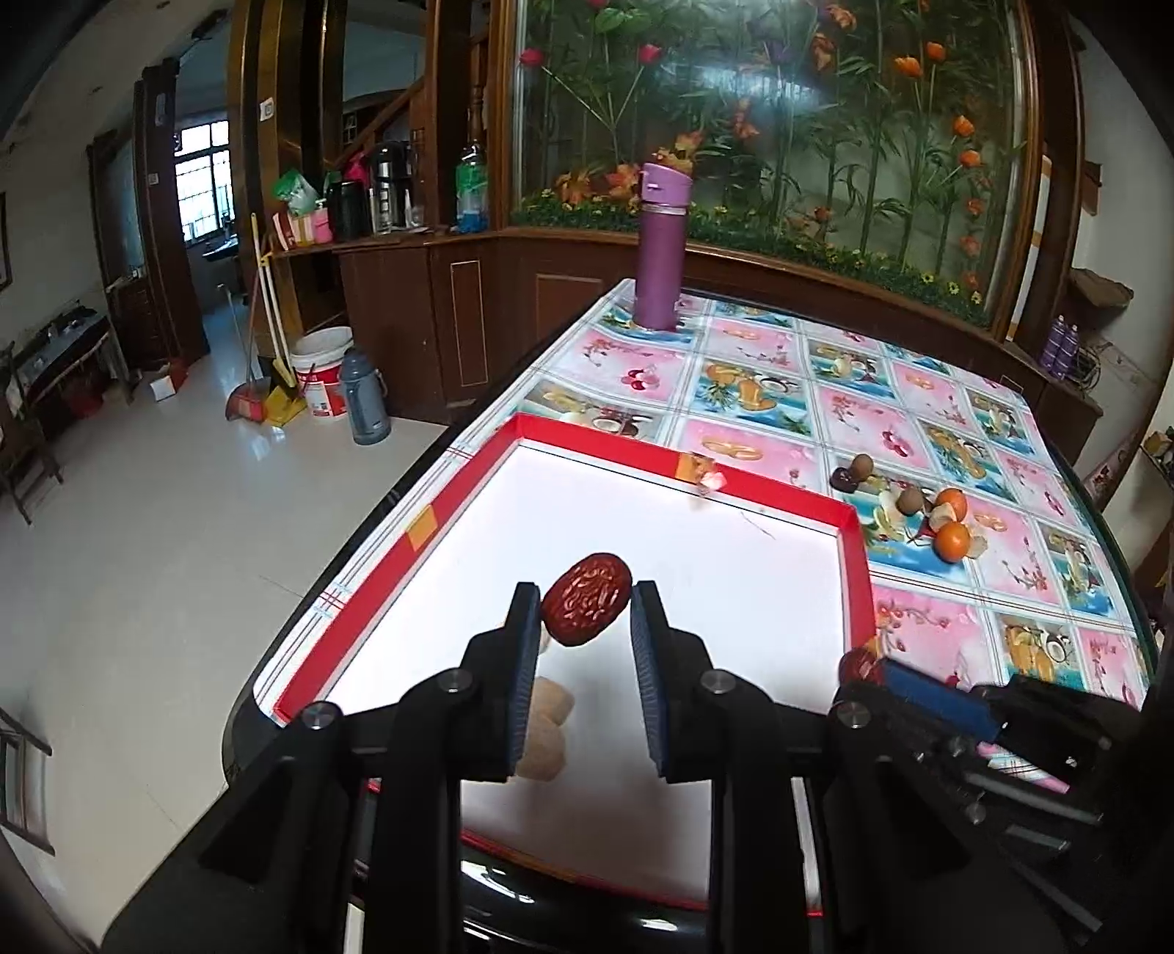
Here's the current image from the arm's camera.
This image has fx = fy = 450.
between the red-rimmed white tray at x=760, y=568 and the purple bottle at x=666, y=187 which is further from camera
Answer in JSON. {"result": "purple bottle"}
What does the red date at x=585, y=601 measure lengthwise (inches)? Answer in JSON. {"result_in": 1}
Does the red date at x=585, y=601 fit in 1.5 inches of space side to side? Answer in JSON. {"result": true}
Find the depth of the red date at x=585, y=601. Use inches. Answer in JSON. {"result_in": 4}
